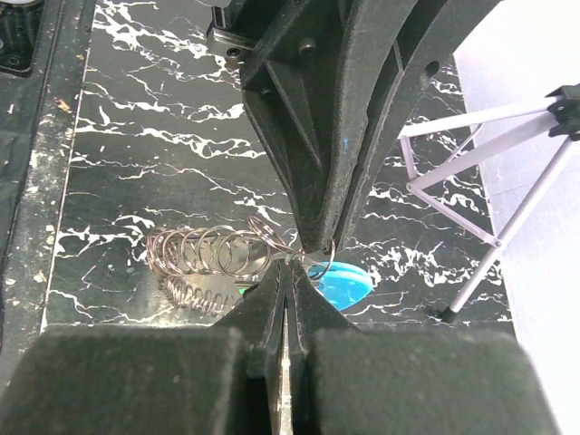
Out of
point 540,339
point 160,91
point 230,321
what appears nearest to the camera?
point 230,321

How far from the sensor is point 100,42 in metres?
0.402

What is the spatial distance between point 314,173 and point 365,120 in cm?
2.9

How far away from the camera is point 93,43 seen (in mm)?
397

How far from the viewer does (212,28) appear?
0.462ft

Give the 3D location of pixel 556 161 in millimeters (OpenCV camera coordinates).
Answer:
(287, -64, 378)

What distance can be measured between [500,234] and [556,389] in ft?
1.083

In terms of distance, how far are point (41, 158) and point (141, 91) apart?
0.430ft

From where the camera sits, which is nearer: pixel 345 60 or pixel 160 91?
pixel 345 60

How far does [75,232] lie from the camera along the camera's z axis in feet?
1.098

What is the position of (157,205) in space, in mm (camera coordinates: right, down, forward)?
(-143, -17, 381)

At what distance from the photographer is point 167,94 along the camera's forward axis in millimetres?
424

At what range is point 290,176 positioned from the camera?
15.4 centimetres

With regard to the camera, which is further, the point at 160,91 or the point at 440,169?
the point at 440,169

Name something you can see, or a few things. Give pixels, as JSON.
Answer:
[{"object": "keyring", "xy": [211, 253]}]

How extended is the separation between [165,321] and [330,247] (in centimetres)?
26.2

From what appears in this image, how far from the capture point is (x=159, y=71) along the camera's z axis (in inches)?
16.86

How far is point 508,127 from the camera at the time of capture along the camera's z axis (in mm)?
691
